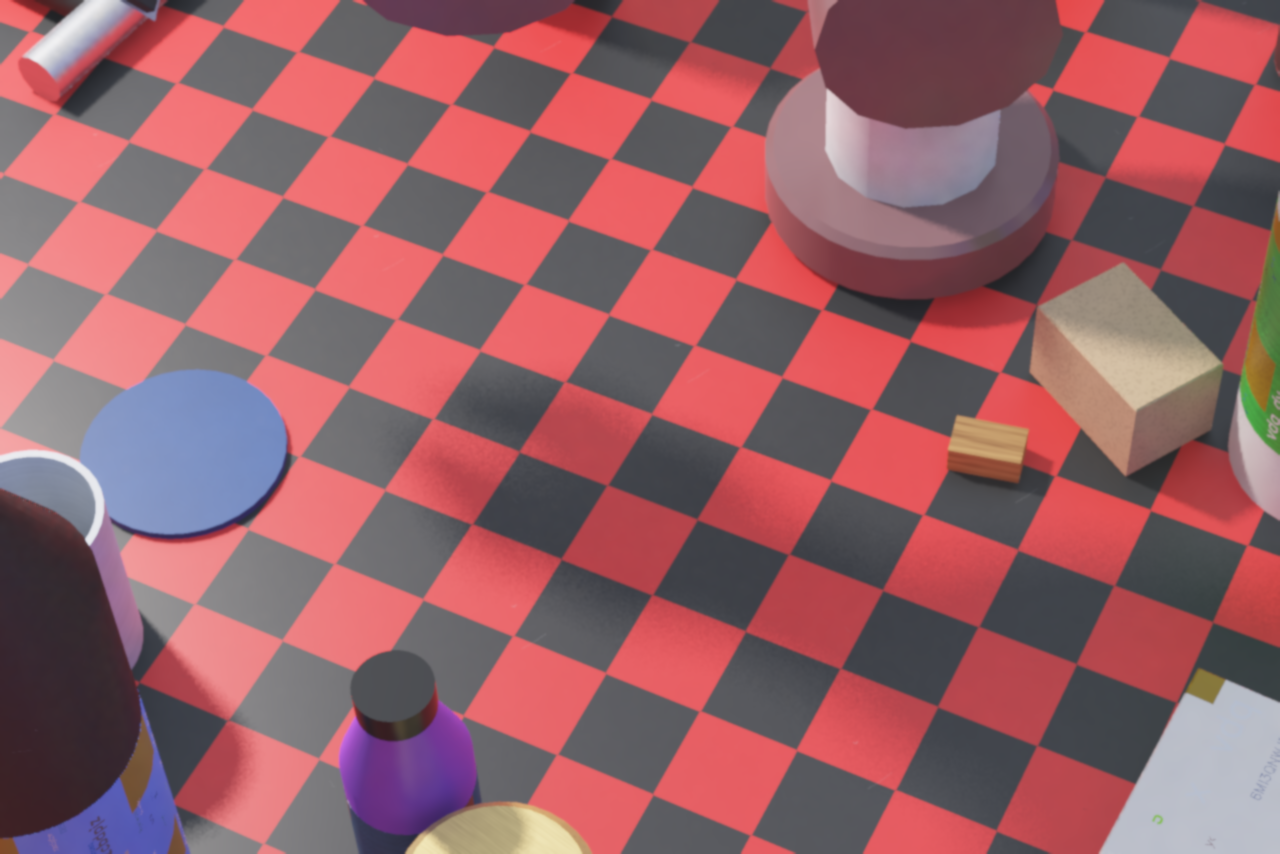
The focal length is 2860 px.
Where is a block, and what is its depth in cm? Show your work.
Pixel: (987, 449)
Endpoints: (950, 441), (1024, 456)
Size in the image = sqrt((1024 - 950)**2 + (456 - 441)**2) = 76 px
True size ~ 3.2 cm
Distance from the camera = focal length * true size / size in the image = 2860 * 3.2 / 76 = 120.4 cm
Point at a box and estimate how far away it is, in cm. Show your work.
Pixel: (1125, 368)
Endpoints: (1059, 295), (1192, 439)
Size in the image = sqrt((1192 - 1059)**2 + (439 - 295)**2) = 196 px
True size ~ 8.5 cm
Distance from the camera = focal length * true size / size in the image = 2860 * 8.5 / 196 = 124.0 cm
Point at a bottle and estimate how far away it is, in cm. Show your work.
Pixel: (403, 754)
Endpoints: (339, 764), (469, 736)
Size in the image = sqrt((469 - 339)**2 + (764 - 736)**2) = 133 px
True size ~ 4.8 cm
Distance from the camera = focal length * true size / size in the image = 2860 * 4.8 / 133 = 103.2 cm
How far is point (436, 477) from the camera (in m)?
1.254
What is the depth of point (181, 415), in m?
1.275
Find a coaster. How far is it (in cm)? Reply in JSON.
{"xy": [185, 453], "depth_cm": 126.2}
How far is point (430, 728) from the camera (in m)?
1.015
